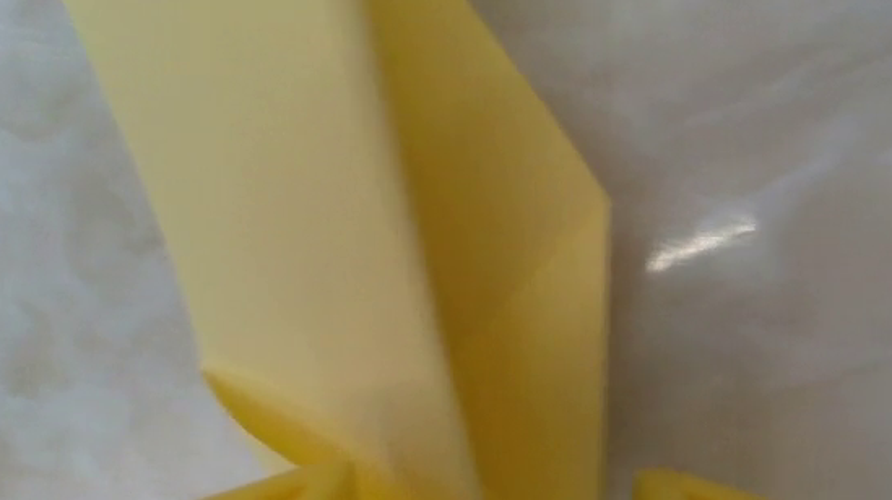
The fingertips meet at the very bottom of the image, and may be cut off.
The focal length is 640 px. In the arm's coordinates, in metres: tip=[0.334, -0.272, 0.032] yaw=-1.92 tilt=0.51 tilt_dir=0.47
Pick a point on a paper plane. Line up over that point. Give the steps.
Paper plane: pixel (355, 192)
Where the gripper would land: (521, 466)
Offset right in the picture ≈ -0.028 m
Offset up in the picture ≈ 0.044 m
Picture right, in the arm's axes = (cos(yaw), sin(yaw)) = (cos(-1.92), sin(-1.92)) = (-0.342, -0.940)
Picture up, in the arm's axes = (-sin(yaw), cos(yaw)) = (0.940, -0.342)
Move = offset right * picture right + offset up * picture up = -0.028 * (-0.342, -0.940) + 0.044 * (0.940, -0.342) = (0.051, 0.011) m
New position = tip + move = (0.334, -0.272) + (0.051, 0.011) = (0.385, -0.261) m
Length of the move = sqrt(0.051^2 + 0.011^2) = 0.052 m
Lined up already (within 0.02 m)? 0.052 >= 0.02, so no
